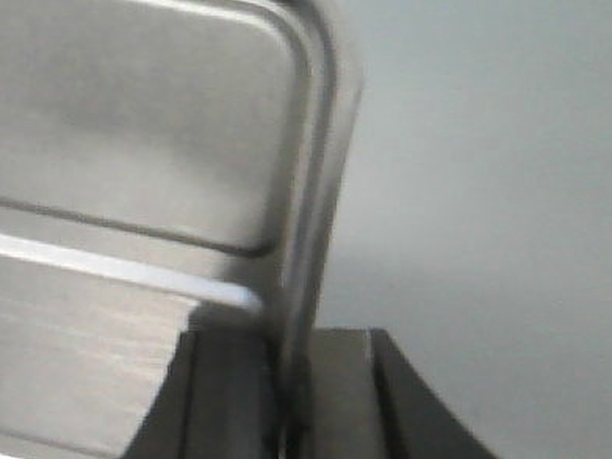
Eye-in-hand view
- Range to the surface at column 332, row 52?
A. 7.1 centimeters
B. 23.9 centimeters
C. 15.9 centimeters
D. 10.6 centimeters
- D
- How far from the camera would you say the tray seen at column 10, row 107 is?
A. 23.9 centimeters
B. 11.4 centimeters
- B
- what depth is the surface at column 19, row 437 at
A. 3.5 centimeters
B. 14.0 centimeters
C. 7.0 centimeters
D. 28.2 centimeters
- B
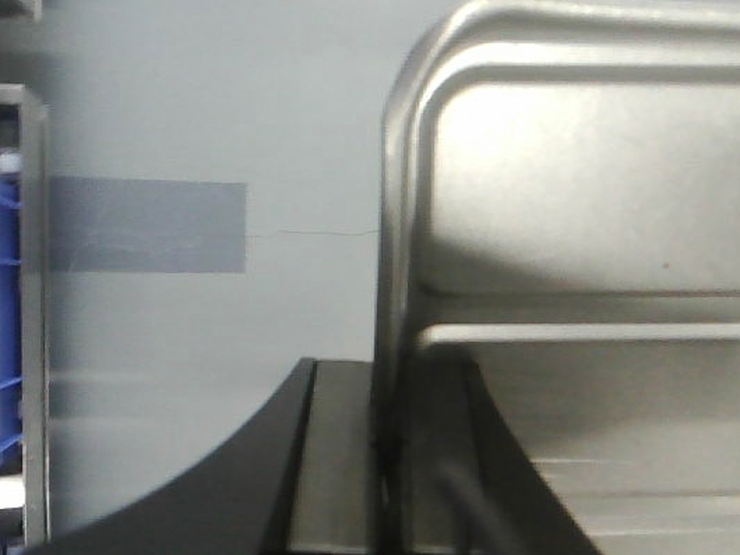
- Range to the surface at column 539, row 195?
A. 22.0 centimeters
B. 12.3 centimeters
- B
- How far from the camera would you say the surface at column 568, row 378 is?
A. 25.1 centimeters
B. 13.3 centimeters
C. 89.1 centimeters
D. 47.3 centimeters
- B
- what depth is the surface at column 543, row 453 at
A. 6.9 centimeters
B. 27.4 centimeters
C. 3.4 centimeters
D. 13.7 centimeters
- D
